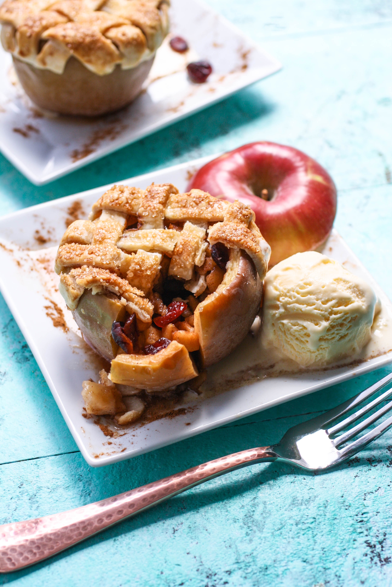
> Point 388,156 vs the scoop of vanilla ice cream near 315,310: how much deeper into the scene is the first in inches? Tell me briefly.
Something like 5.1 inches.
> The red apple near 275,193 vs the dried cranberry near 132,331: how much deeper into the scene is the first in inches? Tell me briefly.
Something like 3.2 inches.
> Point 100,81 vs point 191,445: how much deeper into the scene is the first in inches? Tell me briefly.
Something like 3.5 inches.
